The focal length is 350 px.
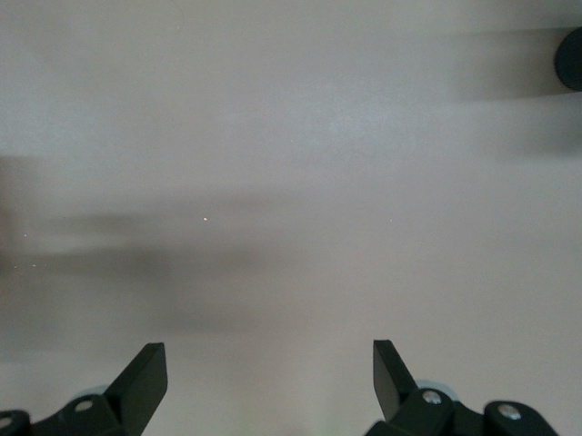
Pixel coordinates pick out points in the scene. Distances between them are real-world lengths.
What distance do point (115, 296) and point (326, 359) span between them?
0.394m

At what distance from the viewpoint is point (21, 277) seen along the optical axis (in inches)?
24.17

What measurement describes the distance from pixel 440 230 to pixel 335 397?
1.192 ft

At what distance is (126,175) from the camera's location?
1.898 ft

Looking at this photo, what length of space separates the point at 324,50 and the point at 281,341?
19.50 inches

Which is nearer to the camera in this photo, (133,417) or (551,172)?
(133,417)

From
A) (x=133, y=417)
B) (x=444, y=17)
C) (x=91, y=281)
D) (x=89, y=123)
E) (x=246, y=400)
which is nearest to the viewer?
(x=133, y=417)

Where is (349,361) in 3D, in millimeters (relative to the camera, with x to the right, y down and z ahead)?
(103, 258, 639)

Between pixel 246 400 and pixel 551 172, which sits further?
pixel 246 400

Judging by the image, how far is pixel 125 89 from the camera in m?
0.552

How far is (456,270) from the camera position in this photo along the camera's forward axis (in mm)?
604

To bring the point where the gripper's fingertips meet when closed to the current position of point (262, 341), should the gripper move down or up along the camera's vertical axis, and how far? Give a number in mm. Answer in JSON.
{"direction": "down", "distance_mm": 160}

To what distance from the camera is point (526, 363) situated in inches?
25.05

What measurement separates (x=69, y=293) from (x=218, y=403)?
33.8cm

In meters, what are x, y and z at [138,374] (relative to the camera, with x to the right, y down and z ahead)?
(-0.057, 0.057, 0.128)

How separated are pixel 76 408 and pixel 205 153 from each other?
19.74 inches

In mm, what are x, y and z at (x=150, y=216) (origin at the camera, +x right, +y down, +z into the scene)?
(-241, -5, 591)

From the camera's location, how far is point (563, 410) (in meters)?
0.653

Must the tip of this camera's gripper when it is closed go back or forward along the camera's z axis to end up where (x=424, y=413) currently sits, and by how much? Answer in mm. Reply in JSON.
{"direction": "back", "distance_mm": 66}

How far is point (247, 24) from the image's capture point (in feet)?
1.748

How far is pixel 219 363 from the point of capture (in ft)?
2.109

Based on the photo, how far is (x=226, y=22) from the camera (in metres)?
0.532

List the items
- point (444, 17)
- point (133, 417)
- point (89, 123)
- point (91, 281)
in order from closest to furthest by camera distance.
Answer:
point (133, 417) → point (444, 17) → point (89, 123) → point (91, 281)

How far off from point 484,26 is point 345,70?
0.219 metres

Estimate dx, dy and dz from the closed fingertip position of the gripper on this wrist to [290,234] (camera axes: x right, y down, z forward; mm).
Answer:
(6, -34, 431)

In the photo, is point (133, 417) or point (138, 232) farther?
point (138, 232)

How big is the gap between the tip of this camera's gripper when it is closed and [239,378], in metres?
0.546
